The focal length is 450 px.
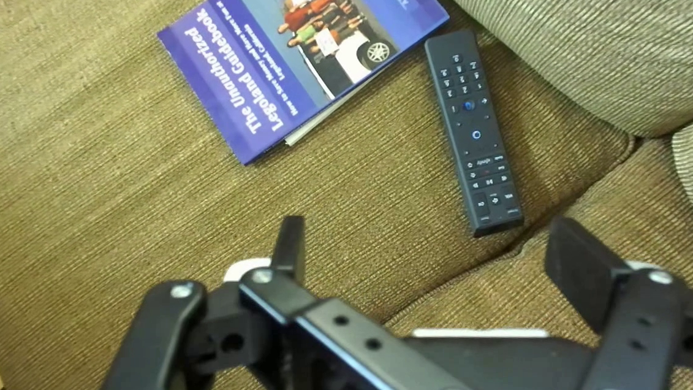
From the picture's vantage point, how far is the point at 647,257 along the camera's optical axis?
15.01 inches

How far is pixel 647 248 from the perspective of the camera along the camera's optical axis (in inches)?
15.11

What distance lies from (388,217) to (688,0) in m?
0.254

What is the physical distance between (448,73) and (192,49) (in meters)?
0.238

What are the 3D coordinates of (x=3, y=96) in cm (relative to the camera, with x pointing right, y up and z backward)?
(-34.7, 10.0, -44.9)

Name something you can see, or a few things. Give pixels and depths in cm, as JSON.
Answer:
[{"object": "purple guidebook", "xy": [287, 56], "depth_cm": 41.3}, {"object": "back cushion", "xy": [612, 32], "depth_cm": 29.8}, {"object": "black remote", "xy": [477, 137], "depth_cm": 39.2}, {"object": "brown seat cushion", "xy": [127, 167], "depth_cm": 42.5}]

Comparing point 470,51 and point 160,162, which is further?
point 160,162

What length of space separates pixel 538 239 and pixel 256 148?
0.268 meters

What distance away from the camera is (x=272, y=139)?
40.6cm

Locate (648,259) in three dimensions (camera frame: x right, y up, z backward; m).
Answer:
(0.253, -0.054, -0.382)

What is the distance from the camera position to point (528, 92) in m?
0.411

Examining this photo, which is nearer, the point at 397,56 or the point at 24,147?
the point at 397,56

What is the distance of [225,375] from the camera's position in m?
0.419

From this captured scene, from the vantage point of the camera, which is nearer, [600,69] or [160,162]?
[600,69]

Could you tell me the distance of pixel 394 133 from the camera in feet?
1.349

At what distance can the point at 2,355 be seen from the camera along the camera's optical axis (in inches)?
17.04

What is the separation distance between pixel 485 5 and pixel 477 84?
65 mm

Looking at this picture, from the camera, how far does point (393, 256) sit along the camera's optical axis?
0.413m
